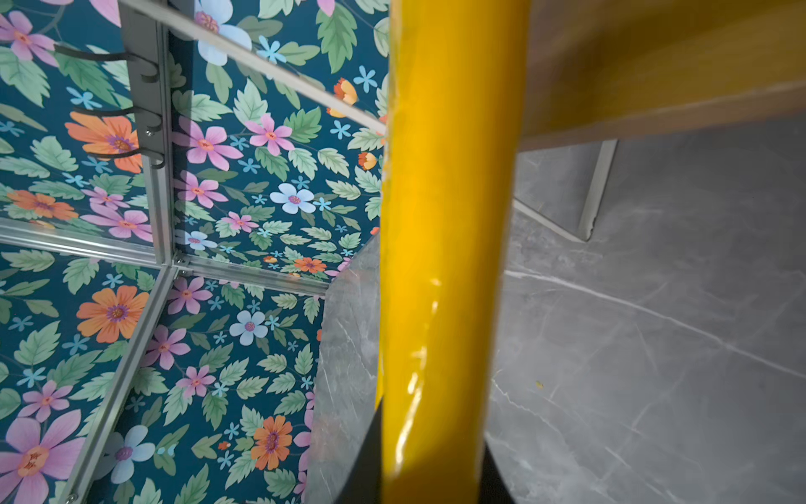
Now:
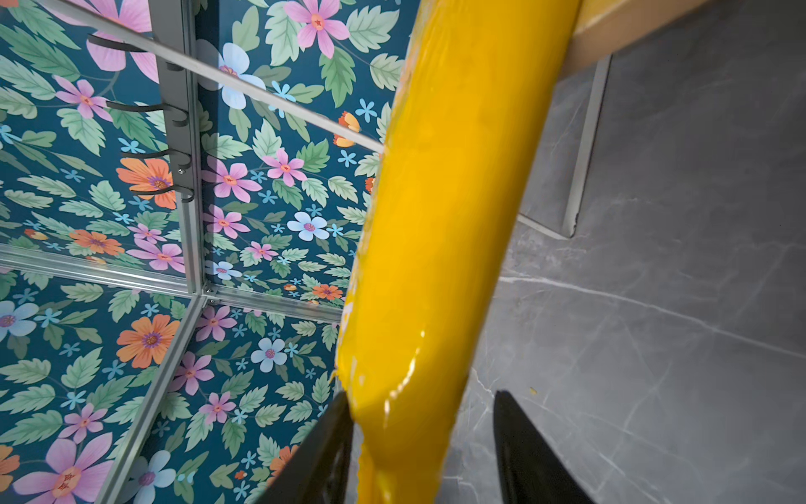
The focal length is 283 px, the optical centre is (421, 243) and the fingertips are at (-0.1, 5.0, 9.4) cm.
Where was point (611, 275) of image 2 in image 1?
[628, 284]
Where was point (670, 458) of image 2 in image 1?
[676, 458]
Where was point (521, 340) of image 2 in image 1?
[528, 335]
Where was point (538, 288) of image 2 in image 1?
[548, 286]
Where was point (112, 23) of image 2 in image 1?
out of view
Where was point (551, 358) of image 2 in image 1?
[560, 356]
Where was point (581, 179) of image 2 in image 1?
[601, 184]
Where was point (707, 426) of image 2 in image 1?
[714, 433]
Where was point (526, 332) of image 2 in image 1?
[534, 327]
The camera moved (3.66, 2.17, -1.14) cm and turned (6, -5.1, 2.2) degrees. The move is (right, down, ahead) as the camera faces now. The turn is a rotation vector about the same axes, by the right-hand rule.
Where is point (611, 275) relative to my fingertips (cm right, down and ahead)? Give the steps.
In image 1: (628, 284)
Lens distortion: small
Without the rotation = (628, 284) rotated by (-6, 5.1, -2.2) degrees = (677, 310)
Disparity in x = 677 - 611 = 66 px
Pixels from centre = 677 - 421 = 256 px
Depth = (focal length * move right - pixels from centre * move ahead) / disparity = (283 * 3.66 - 256 * (-1.14)) / 66 = (1035.78 - (-291.84)) / 66 = 1327.62 / 66 = 20.1 cm
Right of the camera = (x - centre x) * depth / focal length = (611 - 421) * 20.1 / 283 = 13.5 cm
Down from the camera = (y - centre y) * depth / focal length = (275 - 243) * 20.1 / 283 = 2.3 cm
From the fingertips = (right, down, depth) - fingertips = (13.5, 2.3, 20.1) - (-0.1, 5.0, 9.4) = (13.6, -2.7, 10.7) cm
Between the fingers? no
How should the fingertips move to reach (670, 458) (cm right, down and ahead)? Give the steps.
In image 1: (676, 458)
Lens distortion: small
Without the rotation = (676, 458) rotated by (-6, 5.1, -2.2) degrees = (766, 522)
Disparity in x = 766 - 670 = 96 px
Pixels from centre = 766 - 421 = 345 px
Depth = (focal length * move right - pixels from centre * move ahead) / disparity = (283 * 3.66 - 345 * (-1.14)) / 96 = (1035.78 - (-393.3)) / 96 = 1429.08 / 96 = 14.9 cm
Right of the camera: about 13.1 cm
Down from the camera: about 10.7 cm
From the fingertips = (right, down, depth) - fingertips = (13.1, 10.7, 14.9) - (-0.1, 5.0, 9.4) = (13.2, 5.7, 5.5) cm
Between the fingers? no
